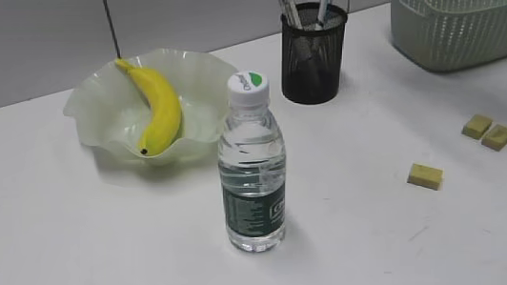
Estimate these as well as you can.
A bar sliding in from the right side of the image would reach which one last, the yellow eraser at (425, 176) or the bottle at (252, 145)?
The bottle.
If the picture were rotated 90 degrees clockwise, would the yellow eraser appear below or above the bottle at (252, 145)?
Below.
